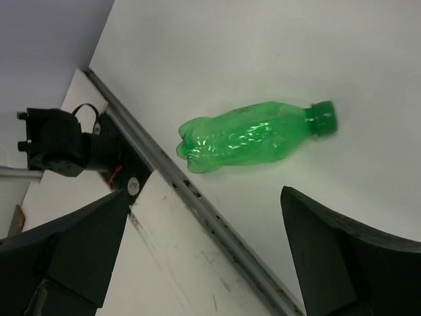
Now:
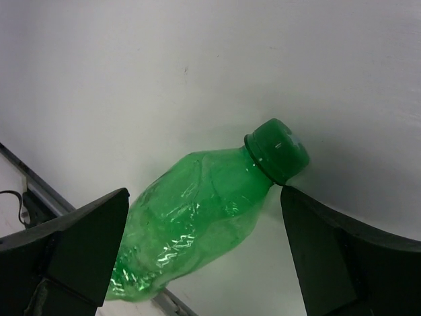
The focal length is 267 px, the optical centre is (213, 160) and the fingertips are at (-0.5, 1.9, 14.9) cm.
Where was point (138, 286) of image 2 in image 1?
[213, 153]
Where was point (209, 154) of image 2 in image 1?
[286, 105]
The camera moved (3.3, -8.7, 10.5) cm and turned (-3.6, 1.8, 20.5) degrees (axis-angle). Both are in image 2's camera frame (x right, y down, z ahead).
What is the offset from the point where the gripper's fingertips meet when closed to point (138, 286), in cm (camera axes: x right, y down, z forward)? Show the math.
In image 1: (213, 153)
Lens distortion: small
Corrected for the turn = (213, 153) rotated by (3.6, -1.8, -20.5) degrees = (199, 138)
Shift in y = 138 - 286 = -148 px
Pixels from centre = 138 - 160 = -22 px
Depth = (focal length · move down - pixels from centre · move ahead) / shift = (267 · (-8.7) - (-22) · 10.5) / (-148) = (-2322.9 - (-231)) / (-148) = -2091.9 / (-148) = 14.1 cm
Right of the camera = (x - centre x) · depth / focal length = (138 - 213) · 14.1 / 267 = -4.0 cm
Down from the camera = (y - centre y) · depth / focal length = (286 - 160) · 14.1 / 267 = 6.7 cm
From the fingertips = (right, down, depth) - fingertips = (-4.0, 6.7, 14.1) - (-0.5, 1.9, 14.9) = (-3.5, 4.8, -0.8) cm
Is that point where the fingertips would close? no
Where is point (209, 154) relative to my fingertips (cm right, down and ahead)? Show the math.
In image 1: (286, 105)
Lens distortion: small
Corrected for the turn = (286, 105) rotated by (3.6, -1.8, -20.5) degrees = (251, 67)
Shift in y = 67 - 154 = -87 px
Pixels from centre = 67 - 160 = -93 px
Depth = (focal length · move down - pixels from centre · move ahead) / shift = (267 · (-8.7) - (-93) · 10.5) / (-87) = (-2322.9 - (-976.5)) / (-87) = -1346.4 / (-87) = 15.5 cm
Right of the camera = (x - centre x) · depth / focal length = (209 - 213) · 15.5 / 267 = -0.2 cm
Down from the camera = (y - centre y) · depth / focal length = (154 - 160) · 15.5 / 267 = -0.3 cm
From the fingertips = (right, down, depth) - fingertips = (-0.2, -0.3, 15.5) - (-0.5, 1.9, 14.9) = (0.3, -2.2, 0.6) cm
Is that point where the fingertips would close? no
